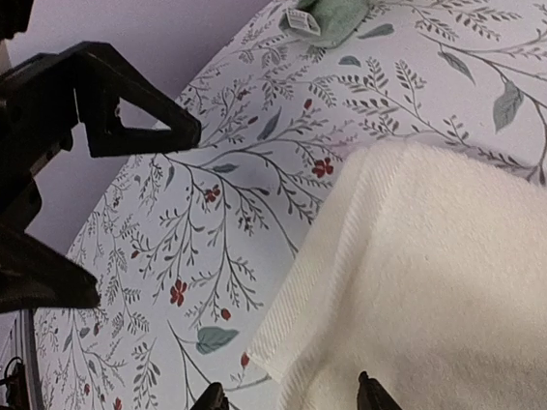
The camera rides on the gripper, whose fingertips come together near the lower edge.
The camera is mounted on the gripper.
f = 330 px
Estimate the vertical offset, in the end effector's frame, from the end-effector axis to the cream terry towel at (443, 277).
You'd move 27 mm up.
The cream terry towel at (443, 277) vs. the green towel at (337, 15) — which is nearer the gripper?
Pretty sure it's the cream terry towel.
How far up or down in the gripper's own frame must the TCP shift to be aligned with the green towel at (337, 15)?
Shift 149 mm up.
